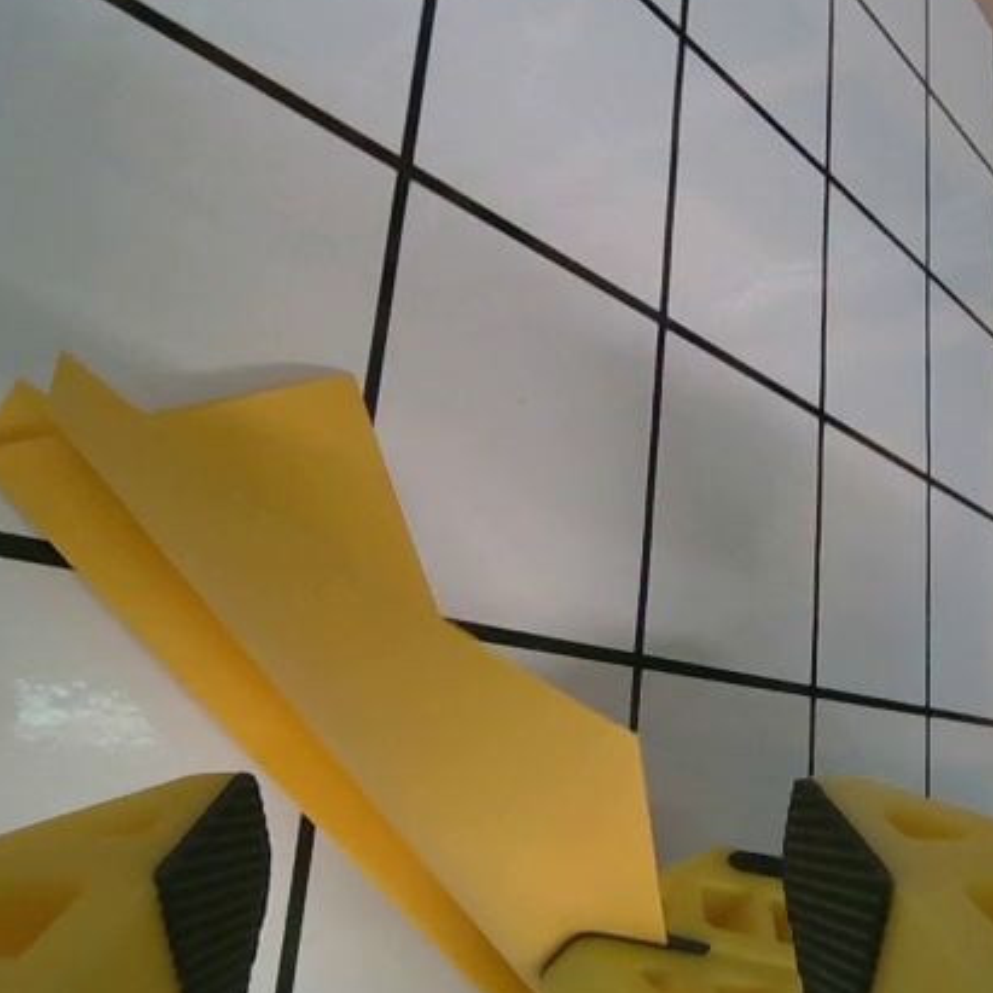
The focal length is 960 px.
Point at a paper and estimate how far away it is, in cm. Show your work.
Pixel: (424, 798)
Edge pixels: (157, 416), (645, 938)
Apparent size = sqrt((645 - 157)^2 + (938 - 416)^2) = 715 px
Physical size ≈ 12.3 cm
Depth = focal length * physical size / apparent size = 960 * 12.3 / 715 = 16.5 cm
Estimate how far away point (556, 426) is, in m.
0.246
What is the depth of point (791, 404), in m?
0.337
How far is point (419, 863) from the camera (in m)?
0.194
